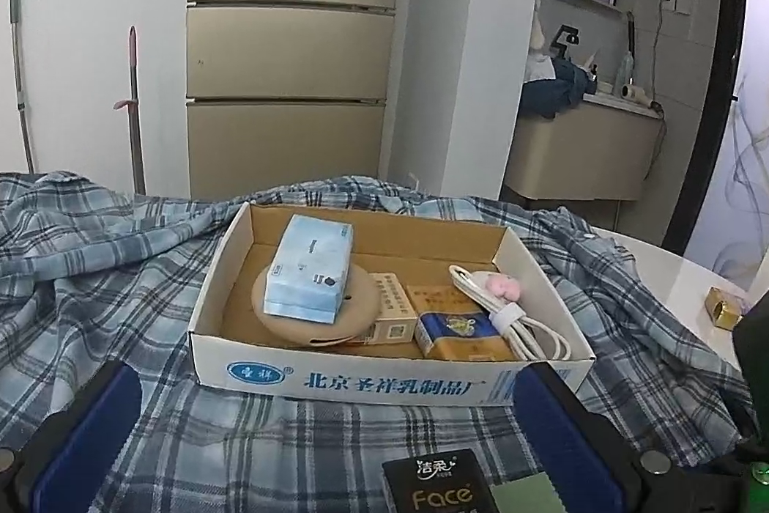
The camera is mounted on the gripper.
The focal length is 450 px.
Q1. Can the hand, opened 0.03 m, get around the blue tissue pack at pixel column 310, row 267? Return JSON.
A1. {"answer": false}

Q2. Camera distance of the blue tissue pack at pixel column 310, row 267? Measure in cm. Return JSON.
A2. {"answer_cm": 25.7}

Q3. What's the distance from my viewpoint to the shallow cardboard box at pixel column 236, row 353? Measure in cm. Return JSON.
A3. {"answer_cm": 22.9}

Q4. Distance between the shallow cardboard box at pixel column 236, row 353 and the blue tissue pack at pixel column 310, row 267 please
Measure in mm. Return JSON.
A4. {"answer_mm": 65}

